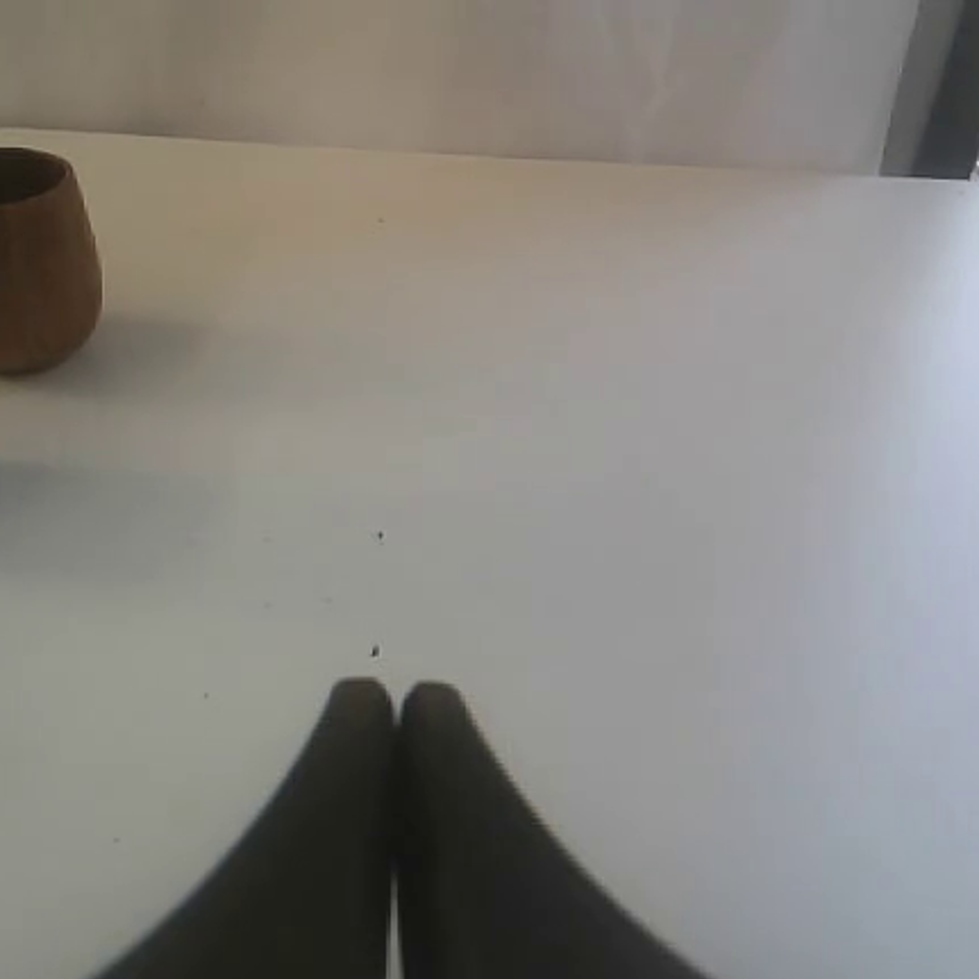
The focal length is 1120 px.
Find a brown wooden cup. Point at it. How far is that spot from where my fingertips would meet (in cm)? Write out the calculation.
Where the fingertips would meet: at (397, 813), depth ≈ 12.0 cm
Brown wooden cup: at (26, 250), depth ≈ 42.4 cm
Ahead = object depth − fingertip depth = 42.4 − 12.0 = 30.4 cm
Right of the fingertips ≈ -13.6 cm
Down from the fingertips ≈ -12.7 cm
Total distance = √(ahead² + right² + down²) = √(30.4² + (-13.6)² + (-12.7)²) = 35.6 cm
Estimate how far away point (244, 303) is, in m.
0.524
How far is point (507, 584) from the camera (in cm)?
36.2
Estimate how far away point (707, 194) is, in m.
0.648
